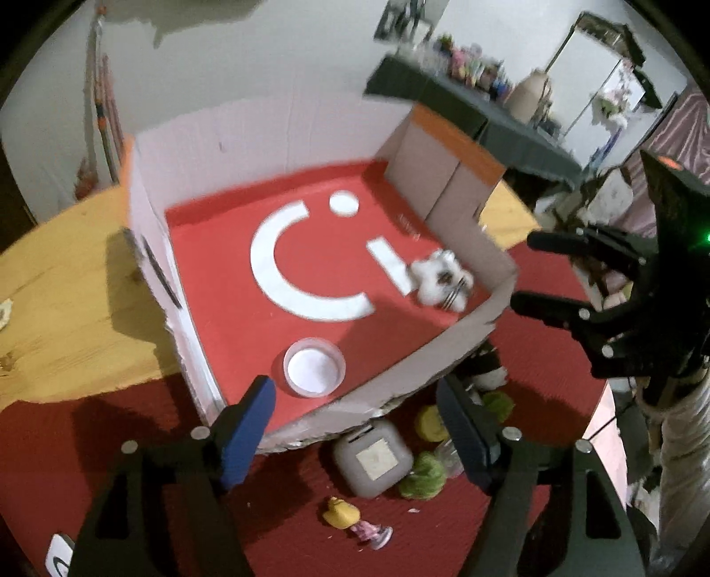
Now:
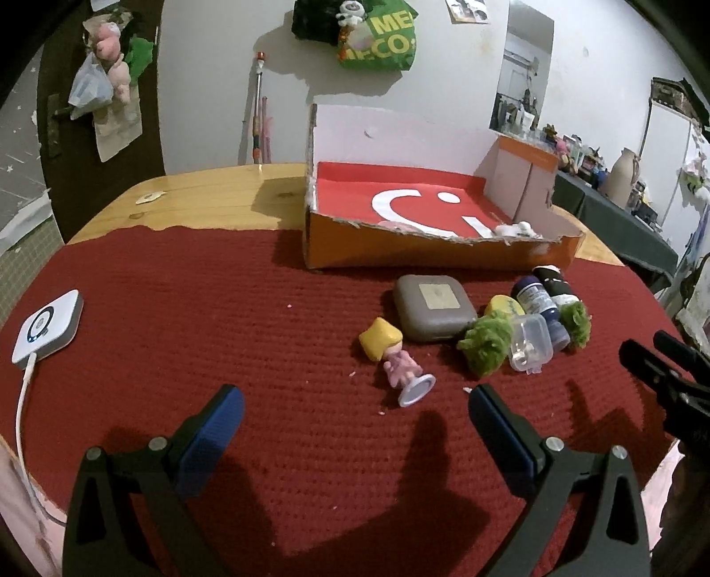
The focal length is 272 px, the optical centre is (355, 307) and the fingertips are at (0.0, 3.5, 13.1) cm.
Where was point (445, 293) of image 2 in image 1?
[381, 454]
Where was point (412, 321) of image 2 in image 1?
[361, 494]
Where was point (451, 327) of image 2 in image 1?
[393, 480]
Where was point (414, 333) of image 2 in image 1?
[364, 497]
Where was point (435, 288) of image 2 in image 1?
[372, 452]
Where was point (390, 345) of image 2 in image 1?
[352, 525]
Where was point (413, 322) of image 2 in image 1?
[362, 494]
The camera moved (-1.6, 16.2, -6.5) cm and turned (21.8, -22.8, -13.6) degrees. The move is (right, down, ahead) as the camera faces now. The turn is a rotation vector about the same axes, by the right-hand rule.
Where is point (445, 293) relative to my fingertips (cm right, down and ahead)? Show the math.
Same point in image 1: (381, 454)
Lens distortion: large, but it has little effect on this depth
With the camera's turn undone = (381, 454) rotated by (-21.8, 22.8, 13.6) degrees = (463, 690)
Disparity in y = 690 - 293 = 397 px
Pixels from centre = 690 - 307 = 383 px
Depth = (focal length * move down - pixels from centre * move ahead) / disparity = (272 * 16.2 - 383 * (-6.5)) / 397 = (4406.4 - (-2489.5)) / 397 = 6895.9 / 397 = 17.4 cm
Right of the camera = (x - centre x) * depth / focal length = (445 - 355) * 17.4 / 272 = 5.8 cm
Down from the camera = (y - centre y) * depth / focal length = (293 - 307) * 17.4 / 272 = -0.9 cm
Offset = (right, down, depth) - fingertips = (5.8, -0.9, 17.4) - (0.0, 3.5, 13.1) = (5.8, -4.4, 4.3) cm
If I closed now, would that point be between the fingertips? no
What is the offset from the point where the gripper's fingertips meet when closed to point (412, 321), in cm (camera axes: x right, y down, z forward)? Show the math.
Same point in image 1: (361, 494)
Lens distortion: too large to triangulate
Depth ~ 15.2 cm
Right of the camera = (x - centre x) * depth / focal length = (412 - 355) * 15.2 / 272 = 3.2 cm
Down from the camera = (y - centre y) * depth / focal length = (321 - 307) * 15.2 / 272 = 0.8 cm
Offset = (right, down, depth) - fingertips = (3.2, 0.8, 15.2) - (0.0, 3.5, 13.1) = (3.2, -2.7, 2.1) cm
If I closed now, would that point be between the fingertips? no
